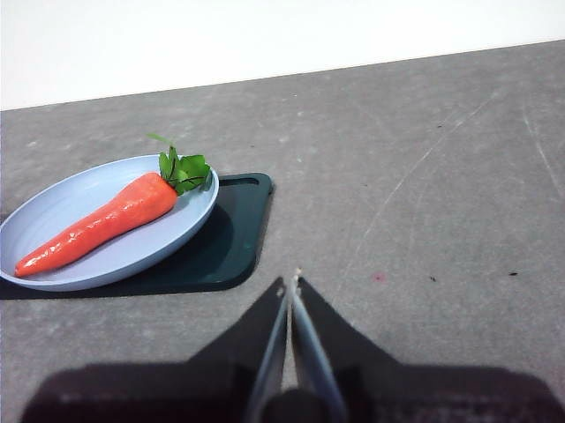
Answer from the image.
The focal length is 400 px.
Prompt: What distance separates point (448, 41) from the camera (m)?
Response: 0.667 metres

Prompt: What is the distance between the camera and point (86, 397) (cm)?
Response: 5.2 centimetres

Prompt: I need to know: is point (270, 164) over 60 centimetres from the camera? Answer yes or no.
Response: no

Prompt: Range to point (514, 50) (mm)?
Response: 644 millimetres

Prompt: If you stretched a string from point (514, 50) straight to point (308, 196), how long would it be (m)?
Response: 0.496 metres

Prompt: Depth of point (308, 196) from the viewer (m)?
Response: 0.383 metres

